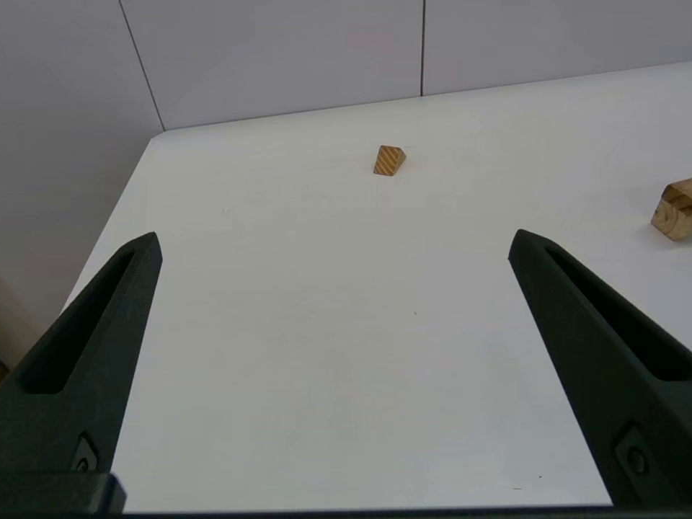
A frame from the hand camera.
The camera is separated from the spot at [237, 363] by 35.8 cm.
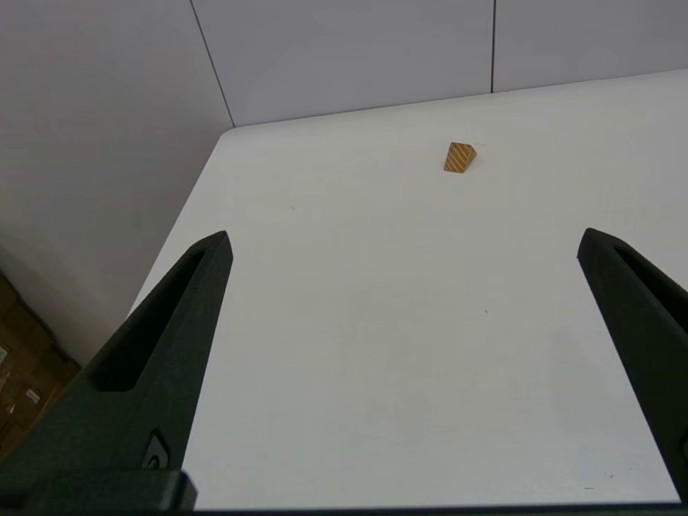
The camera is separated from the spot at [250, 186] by 58.9 cm.
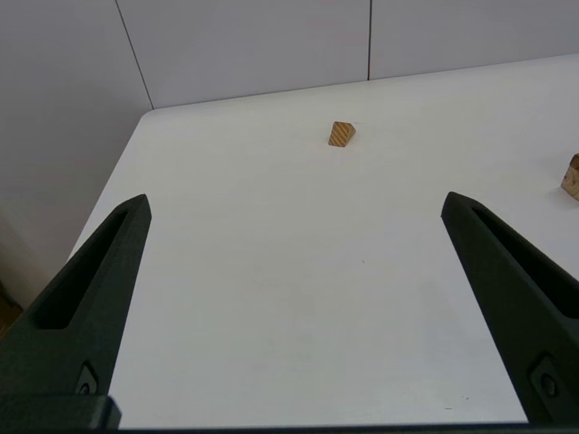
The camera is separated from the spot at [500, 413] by 26.8 cm.
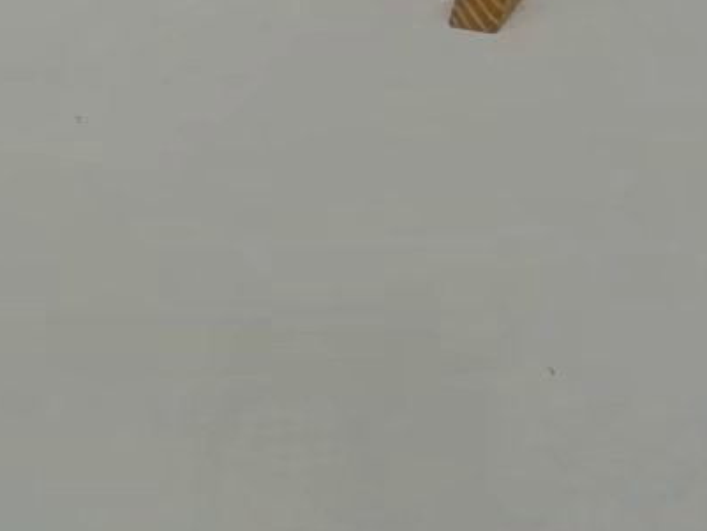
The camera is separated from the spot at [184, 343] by 40.8 cm.
